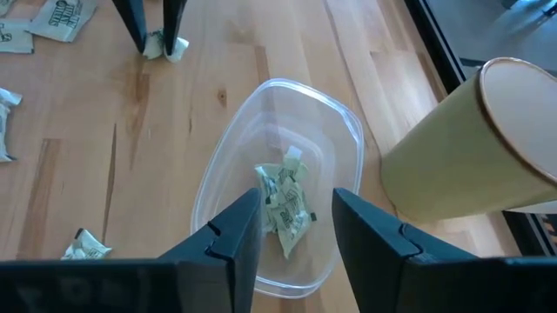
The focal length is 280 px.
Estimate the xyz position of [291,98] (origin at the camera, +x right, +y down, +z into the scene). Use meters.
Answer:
(0.012, -0.047, 0.237)

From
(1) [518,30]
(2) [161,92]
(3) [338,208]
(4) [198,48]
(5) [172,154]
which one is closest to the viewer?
(3) [338,208]

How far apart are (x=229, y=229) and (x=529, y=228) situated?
320 millimetres

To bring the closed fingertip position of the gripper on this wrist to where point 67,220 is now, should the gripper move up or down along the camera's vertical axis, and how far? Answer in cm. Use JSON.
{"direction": "down", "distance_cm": 2.4}

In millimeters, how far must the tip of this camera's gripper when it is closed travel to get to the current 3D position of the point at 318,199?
128

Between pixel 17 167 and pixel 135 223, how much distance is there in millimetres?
84

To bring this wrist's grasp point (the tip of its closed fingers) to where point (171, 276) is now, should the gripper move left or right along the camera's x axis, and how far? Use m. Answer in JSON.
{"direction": "left", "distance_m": 0.023}

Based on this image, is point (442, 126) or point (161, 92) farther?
point (161, 92)

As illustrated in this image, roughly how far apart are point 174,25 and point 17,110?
128 mm

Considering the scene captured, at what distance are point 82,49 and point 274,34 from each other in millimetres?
181

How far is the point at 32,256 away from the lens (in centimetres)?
16.7

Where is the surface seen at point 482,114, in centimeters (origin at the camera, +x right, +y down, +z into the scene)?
(11.8, -2.3, 16.1)

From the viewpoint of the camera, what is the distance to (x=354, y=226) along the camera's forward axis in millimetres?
86

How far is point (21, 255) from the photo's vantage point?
16.6 cm

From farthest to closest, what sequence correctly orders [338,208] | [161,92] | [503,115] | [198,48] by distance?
1. [198,48]
2. [161,92]
3. [503,115]
4. [338,208]

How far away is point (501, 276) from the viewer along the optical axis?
0.039 meters

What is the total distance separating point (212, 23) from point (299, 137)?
0.149m

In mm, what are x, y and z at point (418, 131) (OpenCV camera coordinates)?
(111, -18, 223)

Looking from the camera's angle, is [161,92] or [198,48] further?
[198,48]

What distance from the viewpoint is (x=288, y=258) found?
0.203 metres

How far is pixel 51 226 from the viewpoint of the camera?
0.576 feet

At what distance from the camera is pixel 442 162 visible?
19.2 cm

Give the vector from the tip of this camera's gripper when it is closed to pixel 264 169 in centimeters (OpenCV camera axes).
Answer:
(-2.0, -0.7, 11.2)

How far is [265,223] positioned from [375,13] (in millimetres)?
330

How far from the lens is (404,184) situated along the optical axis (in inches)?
9.21

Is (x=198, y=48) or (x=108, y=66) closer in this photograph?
(x=108, y=66)

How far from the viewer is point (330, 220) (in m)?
0.227
